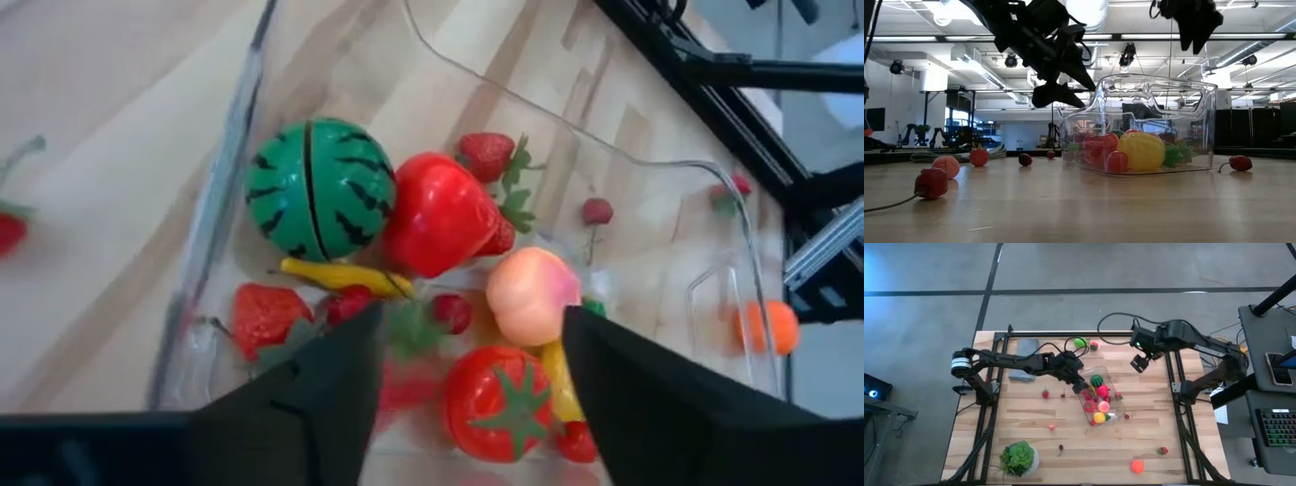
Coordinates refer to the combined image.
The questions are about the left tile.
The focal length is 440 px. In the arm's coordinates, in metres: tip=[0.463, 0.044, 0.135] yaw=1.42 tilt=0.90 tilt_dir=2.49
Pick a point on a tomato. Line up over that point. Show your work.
Tomato: at (506, 400)
Going straight down, the gripper lands at: (324, 374)
Offset right in the image ≈ 0.067 m
Offset up in the image ≈ -0.012 m
Image right, in the arm's axes = (cos(yaw), sin(yaw)) = (cos(1.42), sin(1.42)) = (0.150, 0.989)
Image up, in the arm's axes = (-sin(yaw), cos(yaw)) = (-0.989, 0.150)
Move = offset right * image right + offset up * image up = 0.067 * (0.150, 0.989) + (-0.012) * (-0.989, 0.150) = (0.022, 0.064) m
New position = tip + move = (0.463, 0.044) + (0.022, 0.064) = (0.485, 0.108) m
Length of the move = sqrt(0.022^2 + 0.064^2) = 0.068 m
Lined up already (within 0.02 m)? 0.068 >= 0.02, so no
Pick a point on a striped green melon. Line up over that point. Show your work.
Striped green melon: at (320, 190)
Going straight down, the gripper lands at: (324, 374)
Offset right in the image ≈ -0.027 m
Offset up in the image ≈ 0.060 m
Image right, in the arm's axes = (cos(yaw), sin(yaw)) = (cos(1.42), sin(1.42)) = (0.150, 0.989)
Image up, in the arm's axes = (-sin(yaw), cos(yaw)) = (-0.989, 0.150)
Move = offset right * image right + offset up * image up = -0.027 * (0.150, 0.989) + 0.060 * (-0.989, 0.150) = (-0.063, -0.018) m
New position = tip + move = (0.463, 0.044) + (-0.063, -0.018) = (0.400, 0.026) m
Length of the move = sqrt((-0.063)^2 + (-0.018)^2) = 0.066 m
Lined up already (within 0.02 m)? 0.066 >= 0.02, so no
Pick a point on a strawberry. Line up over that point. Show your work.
Strawberry: at (488, 154)
Going straight down, the gripper lands at: (324, 374)
Offset right in the image ≈ 0.078 m
Offset up in the image ≈ 0.131 m
Image right, in the arm's axes = (cos(yaw), sin(yaw)) = (cos(1.42), sin(1.42)) = (0.150, 0.989)
Image up, in the arm's axes = (-sin(yaw), cos(yaw)) = (-0.989, 0.150)
Move = offset right * image right + offset up * image up = 0.078 * (0.150, 0.989) + 0.131 * (-0.989, 0.150) = (-0.118, 0.097) m
New position = tip + move = (0.463, 0.044) + (-0.118, 0.097) = (0.345, 0.141) m
Length of the move = sqrt((-0.118)^2 + 0.097^2) = 0.153 m
Lined up already (within 0.02 m)? 0.153 >= 0.02, so no
